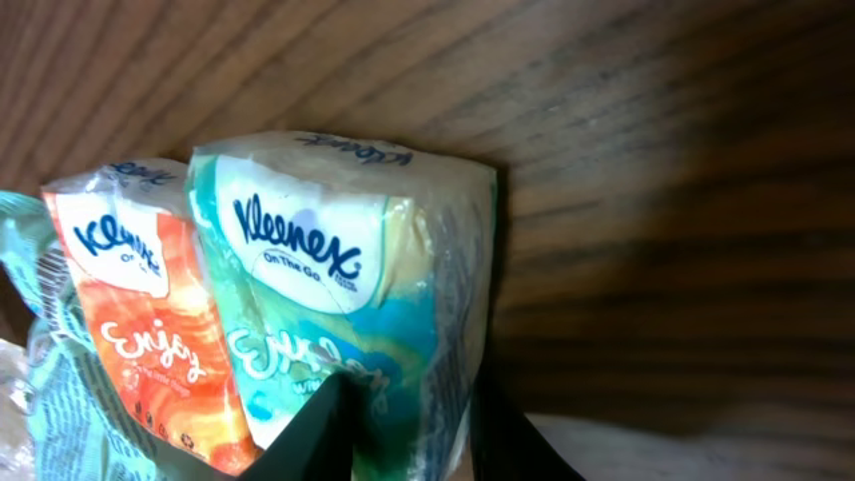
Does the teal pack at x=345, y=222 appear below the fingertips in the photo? no
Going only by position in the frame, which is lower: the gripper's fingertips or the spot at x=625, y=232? the gripper's fingertips
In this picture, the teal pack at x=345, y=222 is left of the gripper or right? left
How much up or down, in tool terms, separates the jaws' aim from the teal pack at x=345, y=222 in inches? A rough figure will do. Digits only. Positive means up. 2
